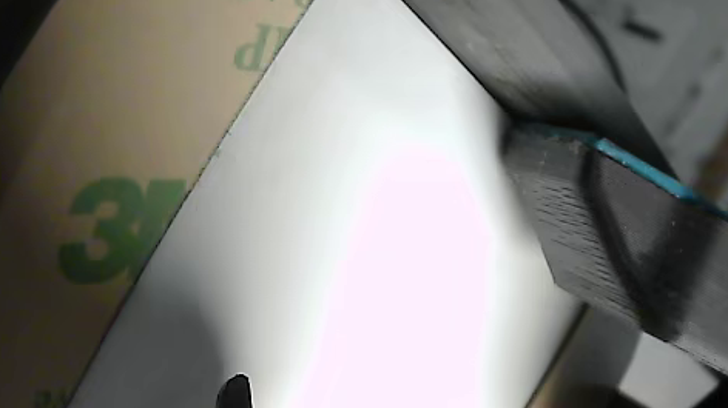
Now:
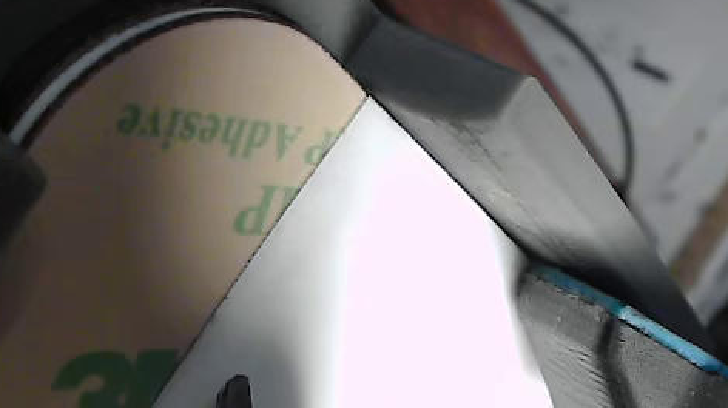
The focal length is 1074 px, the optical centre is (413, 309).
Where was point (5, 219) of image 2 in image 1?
[33, 8]
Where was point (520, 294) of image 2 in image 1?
[506, 152]
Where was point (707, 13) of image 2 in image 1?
out of view
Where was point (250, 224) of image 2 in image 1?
[249, 60]
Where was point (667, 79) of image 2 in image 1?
[657, 37]
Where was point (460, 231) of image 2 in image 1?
[444, 85]
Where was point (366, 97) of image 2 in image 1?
out of view
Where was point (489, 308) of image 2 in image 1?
[478, 164]
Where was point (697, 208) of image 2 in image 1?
[696, 162]
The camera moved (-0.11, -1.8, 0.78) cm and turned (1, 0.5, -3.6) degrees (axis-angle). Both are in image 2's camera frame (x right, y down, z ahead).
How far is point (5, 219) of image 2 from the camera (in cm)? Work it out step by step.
Same point in image 1: (33, 8)
Lens distortion: too large to triangulate
Depth ≈ 6.8 cm
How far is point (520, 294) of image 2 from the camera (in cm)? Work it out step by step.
Same point in image 1: (506, 152)
Lens distortion: small
Corrected for the turn = (506, 152) rotated by (-1, -0.5, 3.6) degrees = (505, 177)
Disparity in y = 177 - 294 = -117 px
Pixels from centre = 177 - 309 = -132 px
Depth = (focal length * move down - pixels from centre * move ahead) / disparity = (1074 * (-1.8) - (-132) * 0.78) / (-117) = (-1933.2 - (-102.96)) / (-117) = -1830.24 / (-117) = 15.6 cm
